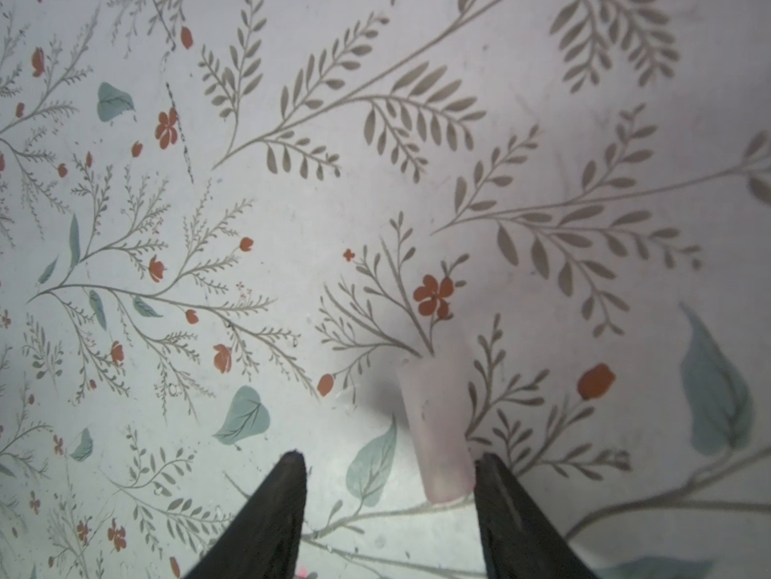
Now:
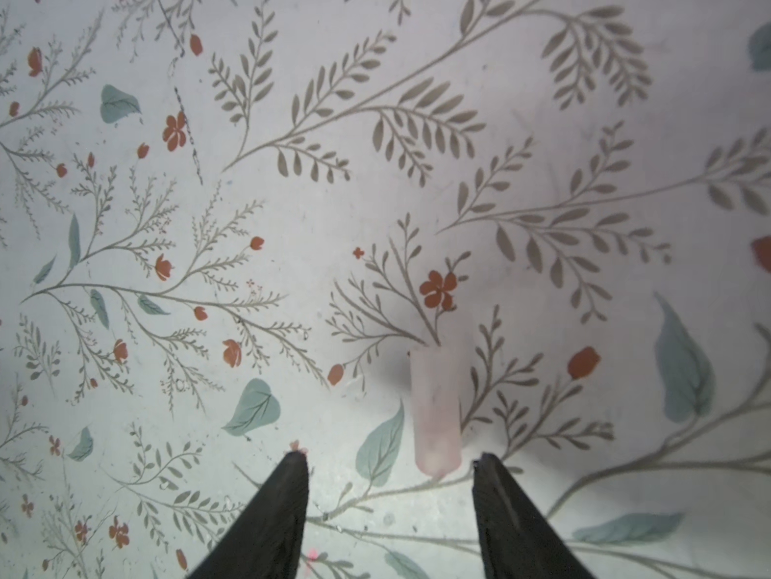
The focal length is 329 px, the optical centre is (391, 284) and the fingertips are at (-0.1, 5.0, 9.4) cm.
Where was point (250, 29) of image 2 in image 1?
[239, 18]
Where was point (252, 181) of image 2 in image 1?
[241, 179]
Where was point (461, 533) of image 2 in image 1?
[457, 563]
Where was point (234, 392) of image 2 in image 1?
[224, 399]
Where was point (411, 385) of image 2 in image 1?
[403, 399]
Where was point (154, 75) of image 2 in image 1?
[146, 71]
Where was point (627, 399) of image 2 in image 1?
[646, 425]
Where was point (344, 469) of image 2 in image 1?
[334, 485]
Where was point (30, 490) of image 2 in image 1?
[37, 488]
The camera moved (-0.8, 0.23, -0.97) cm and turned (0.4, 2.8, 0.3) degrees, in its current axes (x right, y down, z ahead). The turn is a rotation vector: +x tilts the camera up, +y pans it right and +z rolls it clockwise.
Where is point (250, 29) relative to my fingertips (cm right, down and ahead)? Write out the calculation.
Same point in image 1: (239, 18)
Lens distortion: small
With the camera's turn undone = (239, 18) rotated by (-0.4, -2.8, -0.3) degrees = (219, 16)
Parallax in x = 219 - 250 = -31 px
Pixels from centre = 219 - 391 = -172 px
Depth = (focal length · move right - pixels from centre · move ahead) / parallax = (329 · (-0.8) - (-172) · (-0.97)) / (-31) = (-263.2 - 166.84) / (-31) = -430.04 / (-31) = 13.9 cm
Right of the camera ≈ -6.0 cm
Down from the camera ≈ -10.1 cm
From the fingertips = (right, down, depth) - fingertips = (-6.0, -10.1, 13.9) - (-0.1, 5.0, 9.4) = (-5.9, -15.1, 4.5) cm
Between the fingers? no
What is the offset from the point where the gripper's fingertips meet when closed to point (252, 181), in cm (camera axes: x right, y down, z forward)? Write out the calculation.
Same point in image 1: (241, 179)
Lens distortion: small
With the camera's turn undone = (241, 179) rotated by (-0.4, -2.8, -0.3) degrees = (221, 180)
Parallax in x = 221 - 252 = -31 px
Pixels from centre = 221 - 391 = -170 px
Depth = (focal length · move right - pixels from centre · move ahead) / parallax = (329 · (-0.8) - (-170) · (-0.97)) / (-31) = (-263.2 - 164.9) / (-31) = -428.1 / (-31) = 13.8 cm
Right of the camera ≈ -5.8 cm
Down from the camera ≈ -4.0 cm
From the fingertips = (right, down, depth) - fingertips = (-5.8, -4.0, 13.8) - (-0.1, 5.0, 9.4) = (-5.7, -9.0, 4.4) cm
Between the fingers? no
